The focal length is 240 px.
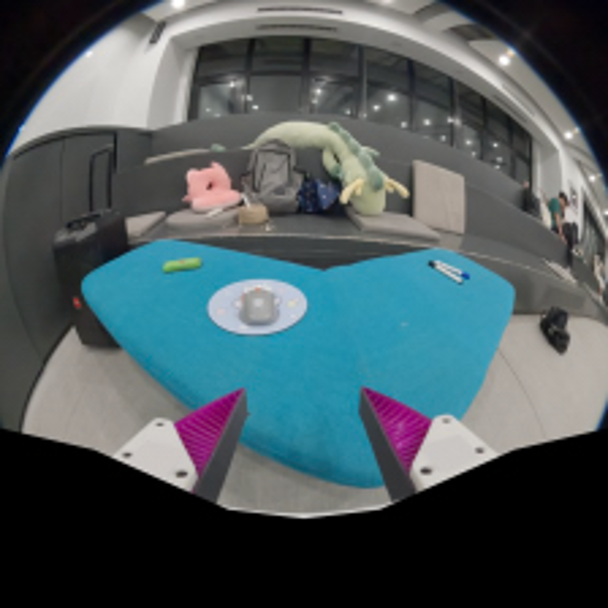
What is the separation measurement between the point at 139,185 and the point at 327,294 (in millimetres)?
1543

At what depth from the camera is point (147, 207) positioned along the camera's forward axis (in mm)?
1252

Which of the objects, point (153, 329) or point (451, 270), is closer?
point (153, 329)

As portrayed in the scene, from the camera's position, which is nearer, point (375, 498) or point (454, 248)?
point (375, 498)

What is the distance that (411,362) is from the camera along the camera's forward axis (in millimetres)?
350

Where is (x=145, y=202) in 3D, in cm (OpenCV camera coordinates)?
(-108.1, -68.5, 123.0)

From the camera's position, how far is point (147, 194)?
3.958 feet

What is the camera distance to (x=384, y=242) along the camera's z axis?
957 mm

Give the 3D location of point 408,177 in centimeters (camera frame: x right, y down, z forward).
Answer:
(70.2, -84.6, 133.0)

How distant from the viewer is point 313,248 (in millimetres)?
953

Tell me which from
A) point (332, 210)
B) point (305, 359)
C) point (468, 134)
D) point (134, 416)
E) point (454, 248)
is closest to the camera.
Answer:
point (305, 359)

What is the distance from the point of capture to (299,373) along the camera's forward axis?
32.5cm

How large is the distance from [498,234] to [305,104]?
259.2 cm

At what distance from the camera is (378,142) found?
64.77 inches

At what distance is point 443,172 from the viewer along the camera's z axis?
1261mm

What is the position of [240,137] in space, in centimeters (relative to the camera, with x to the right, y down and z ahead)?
(-53.0, -137.3, 155.5)

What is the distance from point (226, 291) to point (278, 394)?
29.1 cm

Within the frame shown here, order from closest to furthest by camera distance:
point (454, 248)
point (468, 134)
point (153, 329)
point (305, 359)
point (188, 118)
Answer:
point (305, 359) < point (153, 329) < point (454, 248) < point (188, 118) < point (468, 134)

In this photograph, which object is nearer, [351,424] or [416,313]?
[351,424]

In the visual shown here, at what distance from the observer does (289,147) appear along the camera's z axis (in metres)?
1.135

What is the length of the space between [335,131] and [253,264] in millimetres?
1070

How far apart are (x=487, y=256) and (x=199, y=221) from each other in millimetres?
1528

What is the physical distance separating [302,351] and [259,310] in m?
0.106
